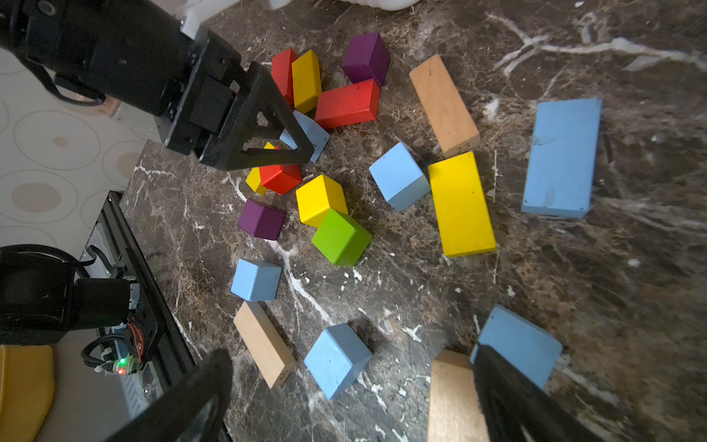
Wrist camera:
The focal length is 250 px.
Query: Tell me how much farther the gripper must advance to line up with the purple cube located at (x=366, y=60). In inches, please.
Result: Looks like 7.0 in.
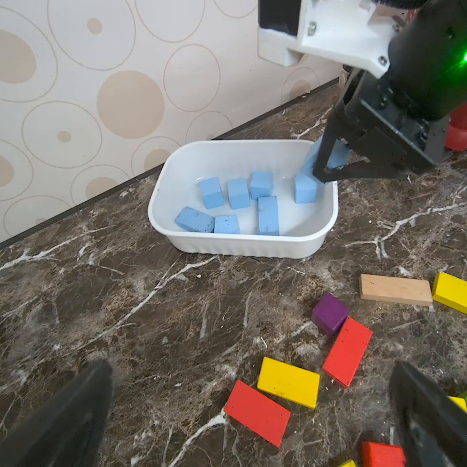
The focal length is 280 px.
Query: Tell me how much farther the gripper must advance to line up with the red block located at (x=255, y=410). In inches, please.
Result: Looks like 3.9 in.
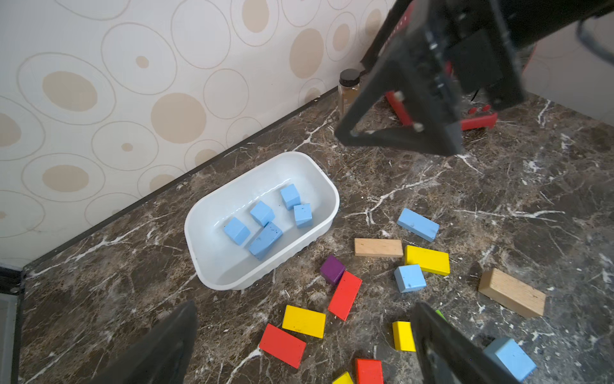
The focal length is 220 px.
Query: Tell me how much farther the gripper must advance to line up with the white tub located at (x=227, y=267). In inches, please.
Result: Looks like 8.5 in.
